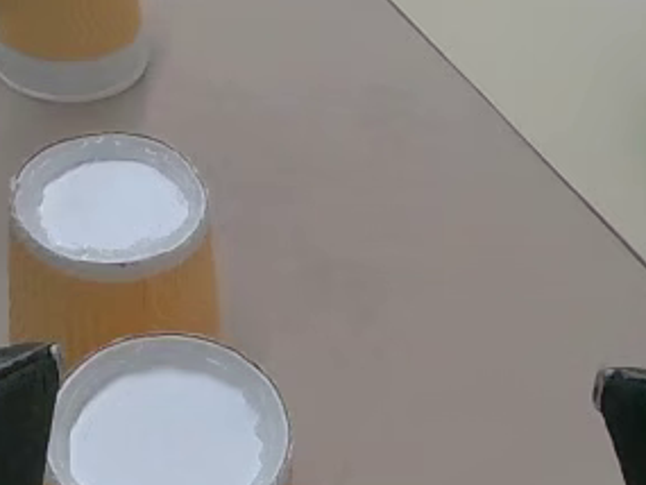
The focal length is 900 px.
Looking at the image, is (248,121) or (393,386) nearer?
(393,386)

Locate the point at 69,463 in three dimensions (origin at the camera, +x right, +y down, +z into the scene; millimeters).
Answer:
(-52, 45, 178)

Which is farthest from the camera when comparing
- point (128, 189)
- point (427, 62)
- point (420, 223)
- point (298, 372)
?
point (427, 62)

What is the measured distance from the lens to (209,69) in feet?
1.44

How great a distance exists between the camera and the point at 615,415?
0.326 ft

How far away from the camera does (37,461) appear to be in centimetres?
9.2

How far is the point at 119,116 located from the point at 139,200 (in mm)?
170

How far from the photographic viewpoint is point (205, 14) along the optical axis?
47.7cm

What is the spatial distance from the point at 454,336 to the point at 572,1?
285 mm

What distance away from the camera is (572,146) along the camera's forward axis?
42.6 centimetres

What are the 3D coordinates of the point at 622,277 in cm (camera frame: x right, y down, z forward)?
(11.9, 1.5, 36.4)

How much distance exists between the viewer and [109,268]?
22.5 centimetres

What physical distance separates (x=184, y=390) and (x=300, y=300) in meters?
0.14

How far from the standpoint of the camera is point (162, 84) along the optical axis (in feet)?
1.39

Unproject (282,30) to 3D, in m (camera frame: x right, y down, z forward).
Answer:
(-0.021, -0.108, 0.475)

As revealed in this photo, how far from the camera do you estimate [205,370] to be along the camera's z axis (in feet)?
0.65

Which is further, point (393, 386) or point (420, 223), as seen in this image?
point (420, 223)

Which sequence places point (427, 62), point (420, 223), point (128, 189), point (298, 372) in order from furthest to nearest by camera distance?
1. point (427, 62)
2. point (420, 223)
3. point (298, 372)
4. point (128, 189)

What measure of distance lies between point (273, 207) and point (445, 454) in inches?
5.11

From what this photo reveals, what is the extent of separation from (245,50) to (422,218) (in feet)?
0.46

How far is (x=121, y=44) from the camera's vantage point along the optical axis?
0.41 metres

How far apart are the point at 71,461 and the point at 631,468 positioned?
0.12 metres
